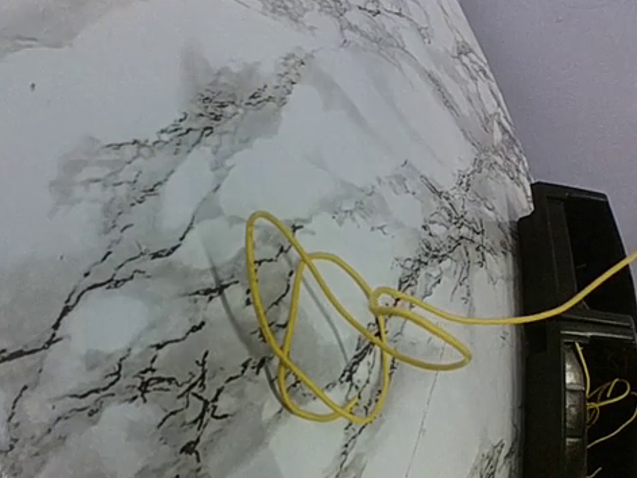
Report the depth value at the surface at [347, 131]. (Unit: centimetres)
In this image, the depth of the surface at [347, 131] is roughly 18.9 cm.
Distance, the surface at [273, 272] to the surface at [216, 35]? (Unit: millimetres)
The surface at [273, 272] and the surface at [216, 35] sit about 84 mm from each other.
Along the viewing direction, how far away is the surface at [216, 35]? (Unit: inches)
The z-distance from the camera to the surface at [216, 35] is 5.7 in.
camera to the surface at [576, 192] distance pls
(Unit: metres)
Relative to the camera, the surface at [576, 192] sits at a depth of 0.320 m.
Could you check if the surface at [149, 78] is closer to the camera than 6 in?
yes
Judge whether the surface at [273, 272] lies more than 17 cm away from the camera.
no
